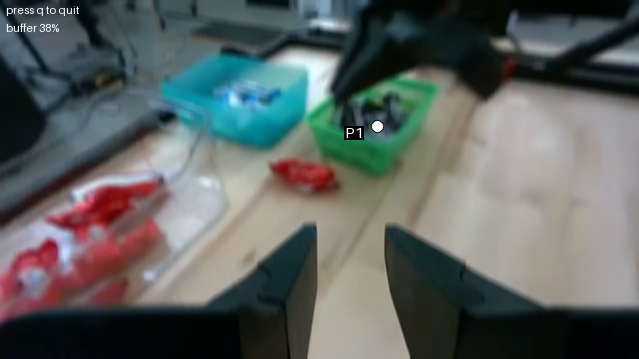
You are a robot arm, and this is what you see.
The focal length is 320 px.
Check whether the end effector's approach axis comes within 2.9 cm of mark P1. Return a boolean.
False
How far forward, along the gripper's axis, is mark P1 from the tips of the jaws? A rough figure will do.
27 cm.
